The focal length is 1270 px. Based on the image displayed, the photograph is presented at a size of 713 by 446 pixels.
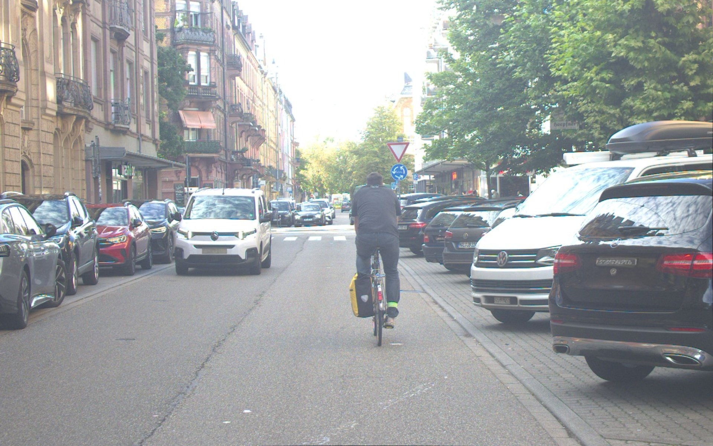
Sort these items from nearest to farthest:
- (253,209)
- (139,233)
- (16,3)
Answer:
(139,233) → (253,209) → (16,3)

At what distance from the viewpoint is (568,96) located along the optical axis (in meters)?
38.1

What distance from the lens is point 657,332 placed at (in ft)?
28.8

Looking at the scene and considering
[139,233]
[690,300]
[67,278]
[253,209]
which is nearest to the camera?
[690,300]

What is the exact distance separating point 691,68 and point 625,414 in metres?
23.9

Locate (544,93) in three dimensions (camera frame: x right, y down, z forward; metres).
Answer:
(5.80, -3.78, 38.66)

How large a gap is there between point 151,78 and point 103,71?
10505mm

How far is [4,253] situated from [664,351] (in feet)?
27.2

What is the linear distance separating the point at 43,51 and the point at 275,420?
27707 mm

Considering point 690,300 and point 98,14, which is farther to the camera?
point 98,14

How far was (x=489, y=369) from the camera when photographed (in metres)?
11.5

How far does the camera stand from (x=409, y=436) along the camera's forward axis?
326 inches

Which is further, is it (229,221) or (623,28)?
(623,28)

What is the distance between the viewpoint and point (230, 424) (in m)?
8.74

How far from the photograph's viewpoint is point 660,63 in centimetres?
3154

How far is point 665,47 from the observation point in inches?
1211

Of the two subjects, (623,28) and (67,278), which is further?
(623,28)

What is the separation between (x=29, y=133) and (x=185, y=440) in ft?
85.0

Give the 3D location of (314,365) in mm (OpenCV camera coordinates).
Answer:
(-373, 1362, 11887)

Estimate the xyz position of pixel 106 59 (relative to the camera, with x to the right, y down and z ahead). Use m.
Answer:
(-8.61, -5.49, 44.32)

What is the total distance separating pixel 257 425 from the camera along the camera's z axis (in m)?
8.72

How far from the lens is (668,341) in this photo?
8539 millimetres

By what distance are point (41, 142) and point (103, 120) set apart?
285 inches
